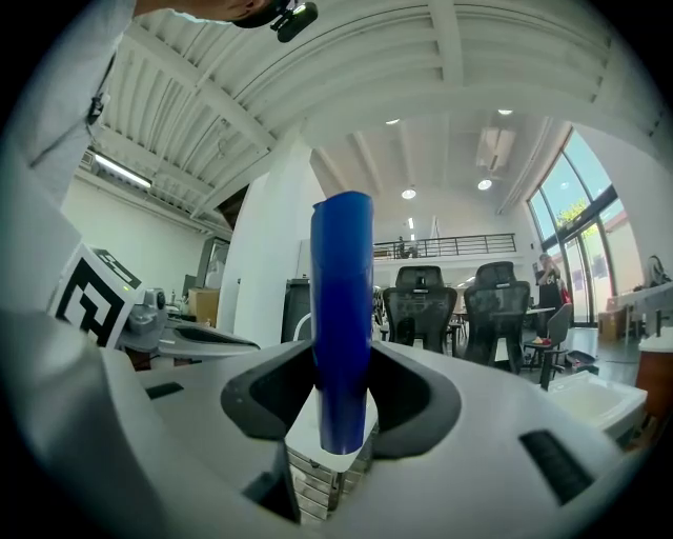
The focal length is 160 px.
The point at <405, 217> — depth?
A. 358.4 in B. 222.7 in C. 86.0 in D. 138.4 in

B

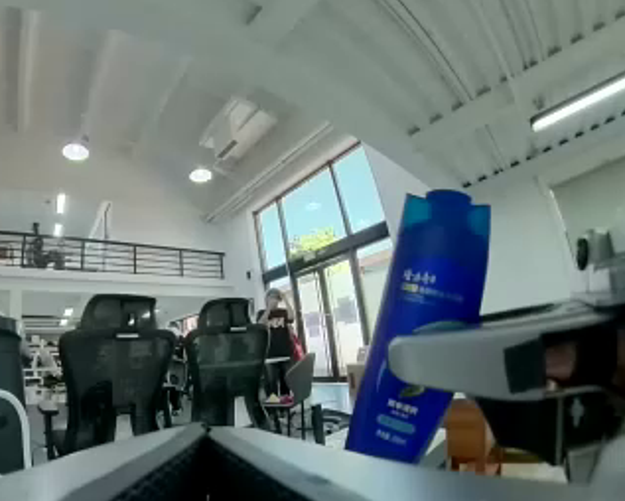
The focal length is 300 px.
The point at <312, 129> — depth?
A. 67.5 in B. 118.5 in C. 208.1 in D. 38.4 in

C

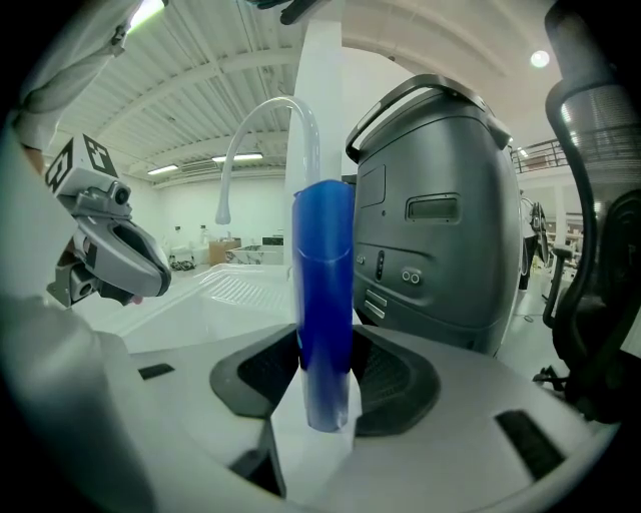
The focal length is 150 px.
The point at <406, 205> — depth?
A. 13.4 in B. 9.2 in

A

